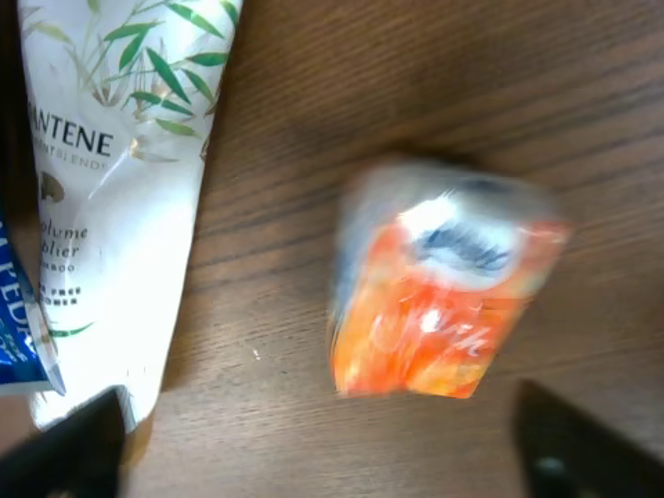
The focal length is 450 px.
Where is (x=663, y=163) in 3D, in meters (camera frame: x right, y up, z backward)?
(0.094, 0.024, -0.128)

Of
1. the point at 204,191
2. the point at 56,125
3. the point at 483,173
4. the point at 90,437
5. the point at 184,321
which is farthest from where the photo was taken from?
the point at 184,321

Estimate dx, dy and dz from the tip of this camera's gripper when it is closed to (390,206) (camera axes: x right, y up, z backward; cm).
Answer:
(1.8, 4.5, -2.7)

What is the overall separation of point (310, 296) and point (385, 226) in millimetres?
58

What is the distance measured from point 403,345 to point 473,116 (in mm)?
70

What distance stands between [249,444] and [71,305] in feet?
0.40

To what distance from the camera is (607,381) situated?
165mm

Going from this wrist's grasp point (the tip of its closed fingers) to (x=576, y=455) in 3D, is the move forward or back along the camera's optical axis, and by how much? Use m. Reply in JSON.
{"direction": "back", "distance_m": 0.024}

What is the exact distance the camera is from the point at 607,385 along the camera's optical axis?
16.6 cm

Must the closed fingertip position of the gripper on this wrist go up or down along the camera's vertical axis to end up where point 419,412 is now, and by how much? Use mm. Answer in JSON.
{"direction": "down", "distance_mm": 35}

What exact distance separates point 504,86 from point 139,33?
0.316 ft

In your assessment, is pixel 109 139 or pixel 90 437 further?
pixel 109 139

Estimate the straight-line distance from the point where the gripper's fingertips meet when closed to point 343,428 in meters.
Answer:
0.12

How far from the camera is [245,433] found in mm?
215

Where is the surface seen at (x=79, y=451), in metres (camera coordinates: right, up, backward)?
(-0.042, -0.034, -0.073)

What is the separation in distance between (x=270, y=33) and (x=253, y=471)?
0.664 ft

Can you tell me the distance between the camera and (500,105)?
0.13 m

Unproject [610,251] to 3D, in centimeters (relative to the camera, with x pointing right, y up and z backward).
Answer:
(8.8, -0.1, -14.2)

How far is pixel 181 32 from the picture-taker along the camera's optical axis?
108 mm

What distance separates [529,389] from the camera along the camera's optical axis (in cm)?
17.3

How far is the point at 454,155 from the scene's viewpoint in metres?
0.14

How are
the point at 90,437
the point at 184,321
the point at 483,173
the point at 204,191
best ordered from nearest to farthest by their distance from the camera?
the point at 90,437, the point at 483,173, the point at 204,191, the point at 184,321

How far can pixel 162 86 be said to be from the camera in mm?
113

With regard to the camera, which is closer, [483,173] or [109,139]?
[109,139]

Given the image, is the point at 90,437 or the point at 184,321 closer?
the point at 90,437

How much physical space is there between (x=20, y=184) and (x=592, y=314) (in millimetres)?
213

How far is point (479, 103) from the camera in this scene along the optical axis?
12.9cm
